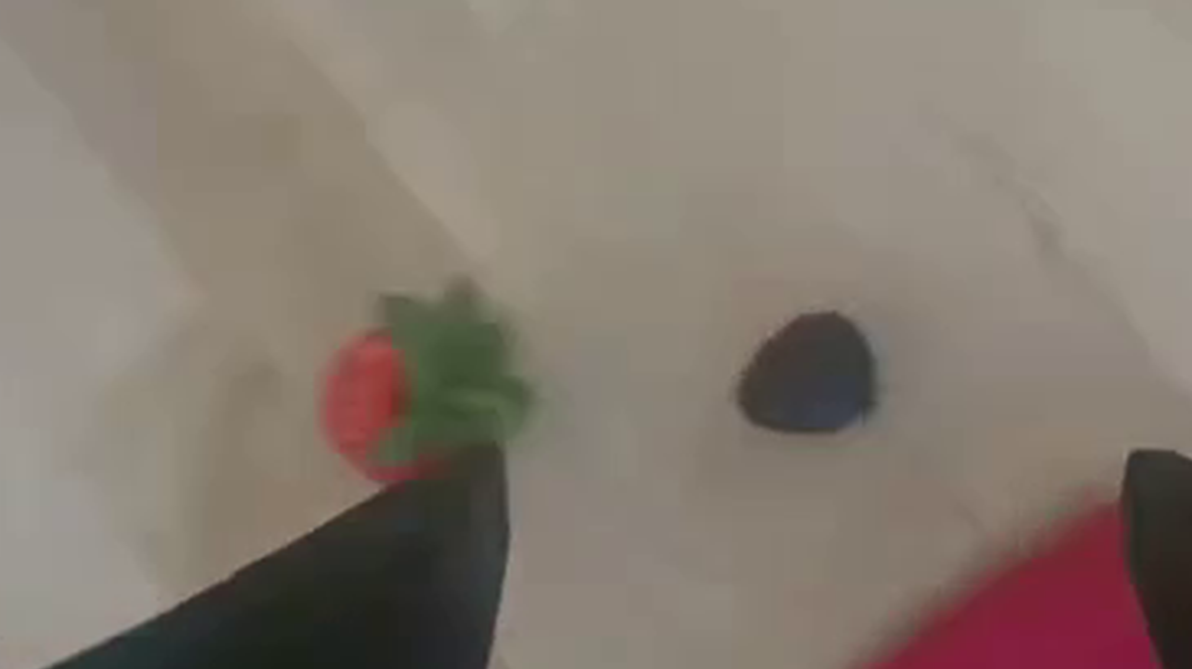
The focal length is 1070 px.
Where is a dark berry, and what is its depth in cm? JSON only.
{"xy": [808, 373], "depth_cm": 19.8}
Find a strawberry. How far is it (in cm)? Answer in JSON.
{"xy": [406, 386], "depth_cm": 18.7}
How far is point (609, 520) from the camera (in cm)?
20.8
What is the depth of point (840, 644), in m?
0.20
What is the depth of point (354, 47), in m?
0.22
